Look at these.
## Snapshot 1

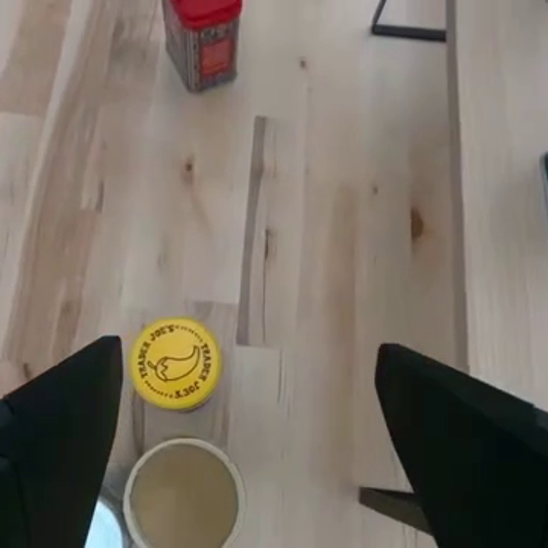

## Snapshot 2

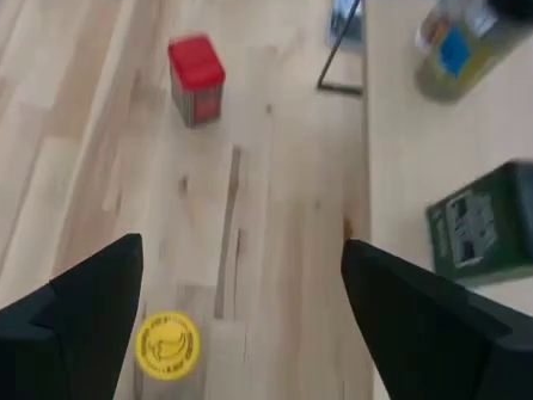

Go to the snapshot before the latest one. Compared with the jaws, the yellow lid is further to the left in the image.
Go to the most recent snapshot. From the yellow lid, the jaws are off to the right as seen in the photo.
